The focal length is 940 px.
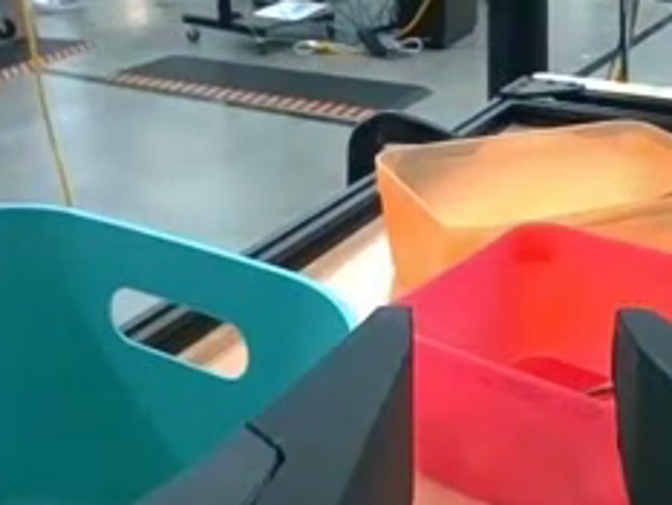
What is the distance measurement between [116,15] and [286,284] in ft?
18.64

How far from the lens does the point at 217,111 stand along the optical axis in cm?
395.2

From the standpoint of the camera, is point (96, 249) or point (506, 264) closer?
point (96, 249)

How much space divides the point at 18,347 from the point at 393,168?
259mm

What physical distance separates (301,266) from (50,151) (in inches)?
124.27

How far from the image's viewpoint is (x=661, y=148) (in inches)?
22.18

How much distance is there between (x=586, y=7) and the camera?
5.20 m

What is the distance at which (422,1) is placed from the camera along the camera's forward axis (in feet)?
15.70

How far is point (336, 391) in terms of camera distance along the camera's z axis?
0.268 feet

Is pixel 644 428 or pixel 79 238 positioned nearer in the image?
pixel 644 428

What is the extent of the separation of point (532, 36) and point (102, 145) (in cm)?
198.8

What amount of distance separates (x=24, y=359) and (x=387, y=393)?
0.940 feet

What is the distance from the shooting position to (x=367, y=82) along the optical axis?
4.21 meters

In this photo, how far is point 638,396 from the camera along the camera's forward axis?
0.301 feet

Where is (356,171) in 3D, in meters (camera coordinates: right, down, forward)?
(0.017, -0.063, 0.719)

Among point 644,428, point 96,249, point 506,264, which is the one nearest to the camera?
point 644,428

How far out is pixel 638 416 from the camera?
0.303ft

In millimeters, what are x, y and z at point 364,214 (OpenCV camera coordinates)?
(20, -25, 615)

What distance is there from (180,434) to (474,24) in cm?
493.3

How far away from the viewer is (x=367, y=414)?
3.02 inches

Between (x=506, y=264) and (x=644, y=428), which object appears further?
(x=506, y=264)

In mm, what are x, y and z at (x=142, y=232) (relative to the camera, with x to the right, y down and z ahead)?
(-61, -7, 308)

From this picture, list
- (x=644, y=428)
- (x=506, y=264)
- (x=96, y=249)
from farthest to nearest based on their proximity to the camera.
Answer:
(x=506, y=264)
(x=96, y=249)
(x=644, y=428)
